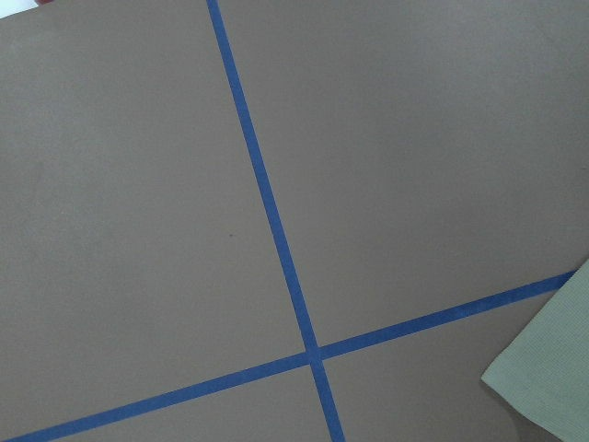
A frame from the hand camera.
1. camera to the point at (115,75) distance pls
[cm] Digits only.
40.5
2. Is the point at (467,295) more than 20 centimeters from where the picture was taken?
yes
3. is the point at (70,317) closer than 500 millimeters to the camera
yes
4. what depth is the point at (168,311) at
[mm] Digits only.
355
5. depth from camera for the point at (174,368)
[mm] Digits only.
345
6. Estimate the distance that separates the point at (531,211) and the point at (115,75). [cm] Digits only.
38.9
